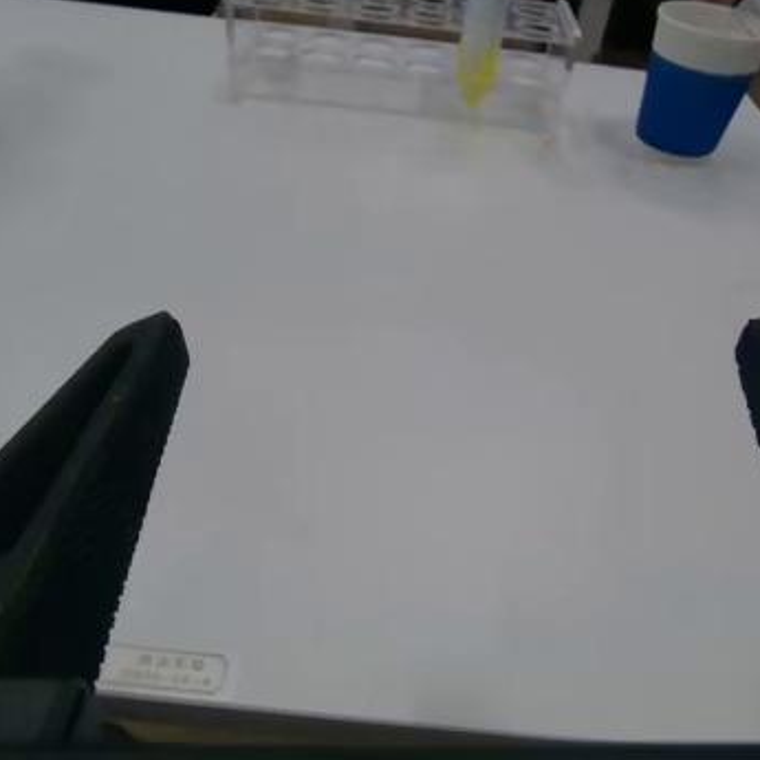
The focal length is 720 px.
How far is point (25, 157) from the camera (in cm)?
43.0
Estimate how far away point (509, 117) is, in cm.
52.3
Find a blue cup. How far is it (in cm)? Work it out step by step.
Location: (714, 40)
Endpoints: (649, 70), (746, 90)
Span in pixels = √((746 − 649)² + (90 − 70)²) = 99 px
Real span ≈ 6.4 cm
Distance = focal length × real span ÷ span in pixels = 720 × 6.4 ÷ 99 = 46.5 cm
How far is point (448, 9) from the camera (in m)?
0.50
